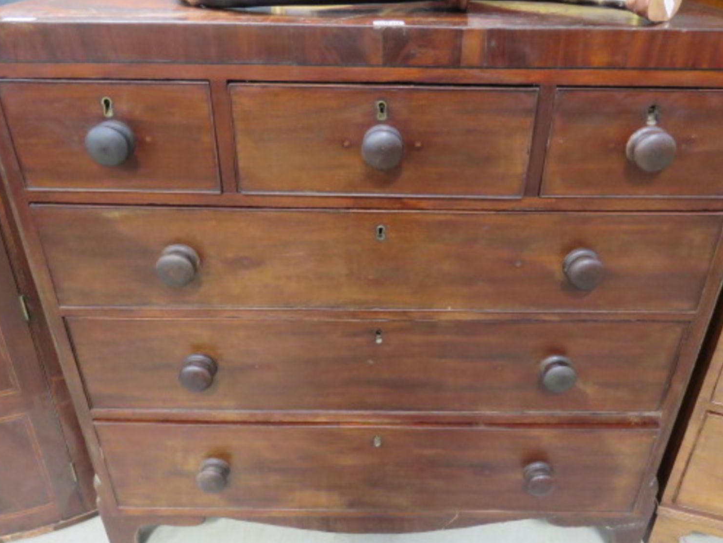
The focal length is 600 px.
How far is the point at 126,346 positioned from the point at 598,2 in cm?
92

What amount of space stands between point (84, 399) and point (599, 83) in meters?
1.00

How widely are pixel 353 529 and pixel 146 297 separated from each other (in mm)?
665

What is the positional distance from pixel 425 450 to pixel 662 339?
0.47 metres

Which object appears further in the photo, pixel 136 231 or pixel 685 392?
pixel 685 392

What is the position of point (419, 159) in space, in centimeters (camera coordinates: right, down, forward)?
(8, -16, 86)

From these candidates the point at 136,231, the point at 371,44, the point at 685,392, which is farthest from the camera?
the point at 685,392

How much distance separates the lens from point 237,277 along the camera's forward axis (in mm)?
972

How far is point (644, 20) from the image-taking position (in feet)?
2.65

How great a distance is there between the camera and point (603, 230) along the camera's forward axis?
91cm

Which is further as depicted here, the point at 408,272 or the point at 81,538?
the point at 81,538

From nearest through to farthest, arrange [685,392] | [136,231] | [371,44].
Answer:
[371,44] → [136,231] → [685,392]

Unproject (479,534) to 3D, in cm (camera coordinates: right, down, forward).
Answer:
(27, 61, 140)

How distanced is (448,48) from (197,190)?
1.35 feet

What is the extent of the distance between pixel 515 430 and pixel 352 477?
335 mm

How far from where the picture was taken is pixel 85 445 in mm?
1310

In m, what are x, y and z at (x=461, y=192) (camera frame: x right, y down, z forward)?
(0.15, -0.12, 0.88)

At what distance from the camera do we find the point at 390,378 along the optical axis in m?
1.08

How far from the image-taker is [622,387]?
1068mm

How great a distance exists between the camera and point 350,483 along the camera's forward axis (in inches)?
47.5

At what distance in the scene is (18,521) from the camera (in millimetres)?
1358

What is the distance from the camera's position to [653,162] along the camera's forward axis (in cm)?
80

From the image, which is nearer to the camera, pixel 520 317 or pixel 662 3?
pixel 662 3
